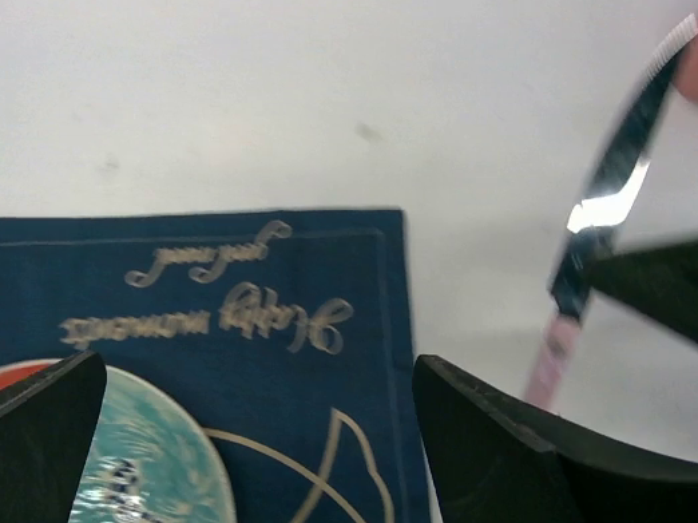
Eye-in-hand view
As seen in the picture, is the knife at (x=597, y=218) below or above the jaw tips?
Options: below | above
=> above
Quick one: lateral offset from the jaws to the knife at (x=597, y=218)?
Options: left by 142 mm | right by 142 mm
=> right by 142 mm
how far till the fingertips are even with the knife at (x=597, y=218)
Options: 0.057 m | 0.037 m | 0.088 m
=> 0.088 m
